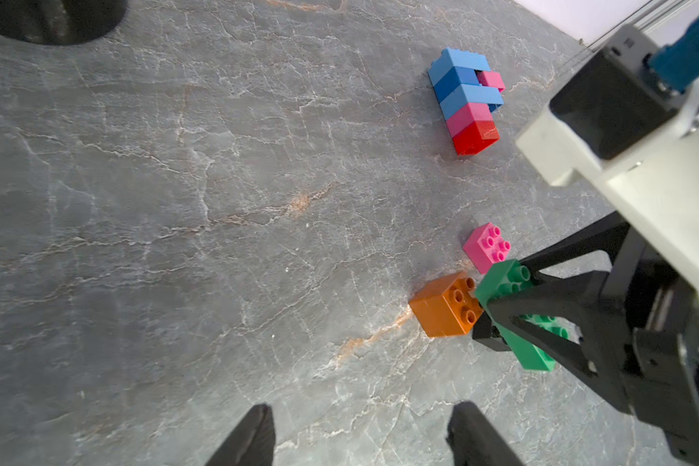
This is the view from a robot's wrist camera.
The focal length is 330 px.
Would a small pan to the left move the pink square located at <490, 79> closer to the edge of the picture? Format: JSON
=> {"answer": "yes"}
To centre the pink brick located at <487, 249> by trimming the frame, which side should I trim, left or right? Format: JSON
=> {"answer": "left"}
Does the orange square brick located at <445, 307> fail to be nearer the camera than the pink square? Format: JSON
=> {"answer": "no"}
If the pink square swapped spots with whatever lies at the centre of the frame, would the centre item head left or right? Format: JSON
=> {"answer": "right"}
